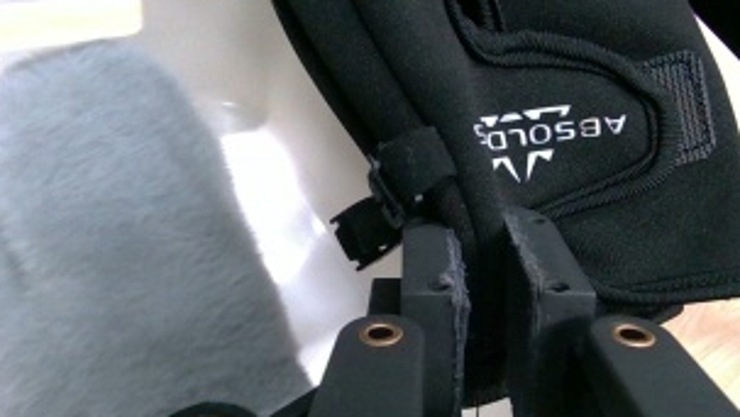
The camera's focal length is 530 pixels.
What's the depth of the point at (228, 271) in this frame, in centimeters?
Approximately 19.3 centimetres.

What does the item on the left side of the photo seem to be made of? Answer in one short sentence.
It seems to be made of soft, fuzzy grey fabric.

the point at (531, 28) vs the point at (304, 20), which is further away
The point at (531, 28).

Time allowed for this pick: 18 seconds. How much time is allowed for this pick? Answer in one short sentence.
The pick is allowed 18 seconds.

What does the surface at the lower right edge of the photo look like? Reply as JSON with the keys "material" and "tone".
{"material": "wood", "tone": "light"}

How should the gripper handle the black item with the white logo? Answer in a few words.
Grip a thick fold firmly.

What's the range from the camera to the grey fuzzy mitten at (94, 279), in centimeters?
Approximately 17.9 centimetres.

